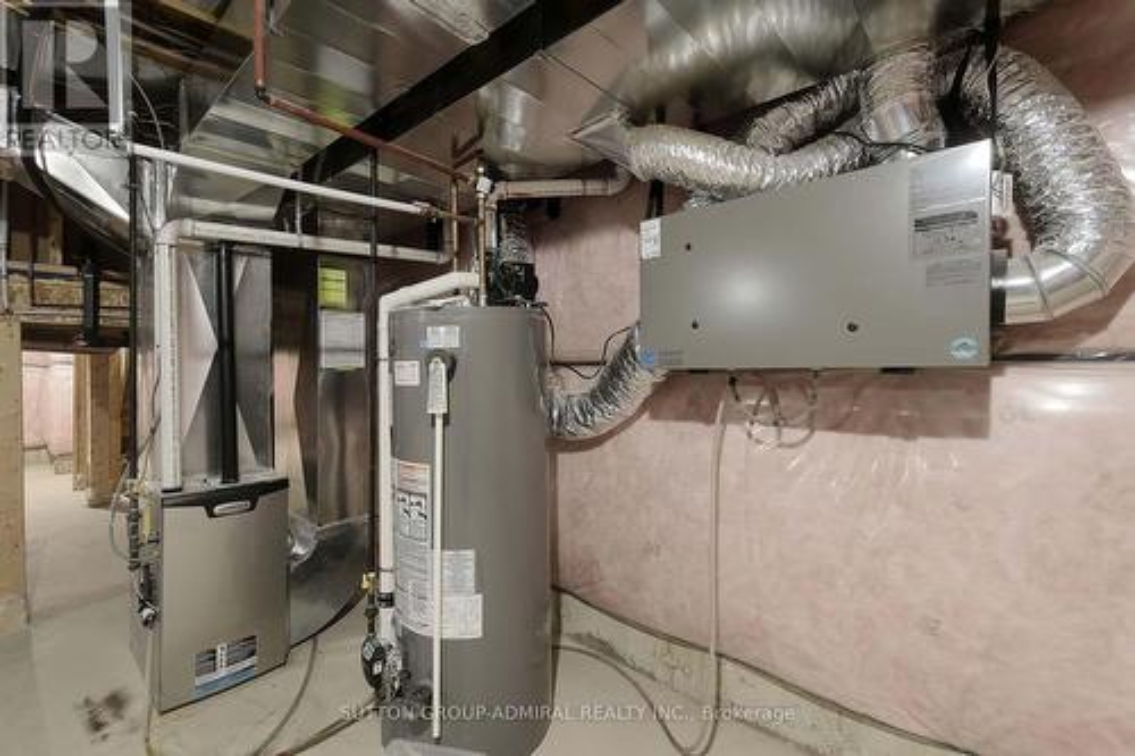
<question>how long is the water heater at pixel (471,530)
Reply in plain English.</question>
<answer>Approximately 1.42 meters.</answer>
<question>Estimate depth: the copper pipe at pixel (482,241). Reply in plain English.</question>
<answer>It's roughly 2.13 meters from the lens.</answer>
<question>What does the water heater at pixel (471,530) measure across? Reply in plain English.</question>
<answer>Approximately 0.48 meters.</answer>
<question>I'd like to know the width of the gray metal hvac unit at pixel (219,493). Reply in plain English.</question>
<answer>That'd be about 0.57 meters.</answer>
